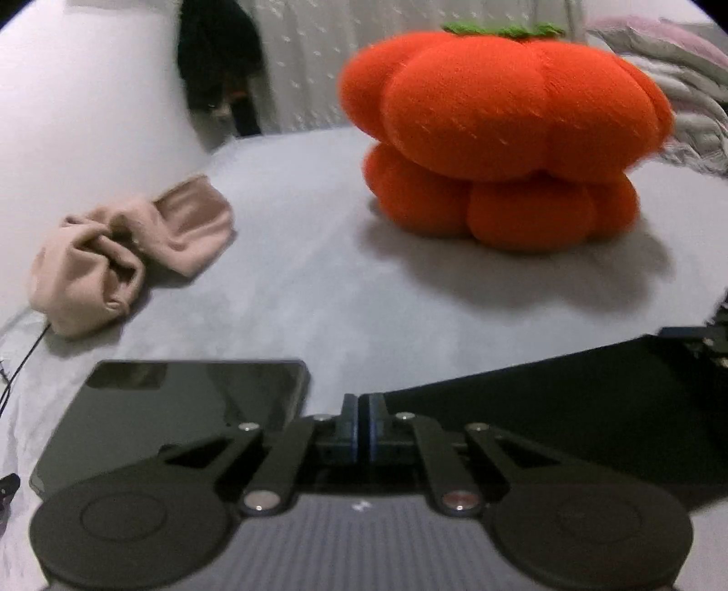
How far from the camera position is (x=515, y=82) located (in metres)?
0.17

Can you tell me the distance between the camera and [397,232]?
1.252 ft

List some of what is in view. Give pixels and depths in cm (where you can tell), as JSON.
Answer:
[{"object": "crumpled pink cloth", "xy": [123, 255], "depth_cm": 34.0}, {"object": "black cloth", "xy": [568, 400], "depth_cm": 17.1}, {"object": "dark phone", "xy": [182, 409], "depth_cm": 22.0}, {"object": "thin black cable", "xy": [27, 359]}]

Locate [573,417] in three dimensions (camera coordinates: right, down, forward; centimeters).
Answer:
(12.2, 5.4, 16.2)

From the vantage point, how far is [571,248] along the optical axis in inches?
12.12

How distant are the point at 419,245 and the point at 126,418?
12.63 inches

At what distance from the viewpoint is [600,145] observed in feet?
0.57

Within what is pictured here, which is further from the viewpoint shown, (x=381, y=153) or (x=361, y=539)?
(x=381, y=153)

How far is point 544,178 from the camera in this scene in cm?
25.5

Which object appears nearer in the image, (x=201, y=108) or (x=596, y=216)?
(x=596, y=216)

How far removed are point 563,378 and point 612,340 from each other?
0.233 ft

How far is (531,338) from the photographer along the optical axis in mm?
226

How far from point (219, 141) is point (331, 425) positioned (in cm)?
243.0

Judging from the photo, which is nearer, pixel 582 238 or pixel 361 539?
pixel 361 539

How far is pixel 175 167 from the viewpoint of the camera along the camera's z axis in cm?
163.6

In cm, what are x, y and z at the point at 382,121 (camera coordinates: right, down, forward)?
(2.0, -17.1, 25.7)

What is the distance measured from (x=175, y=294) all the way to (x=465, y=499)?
0.39 meters

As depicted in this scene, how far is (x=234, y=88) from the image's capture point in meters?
1.60
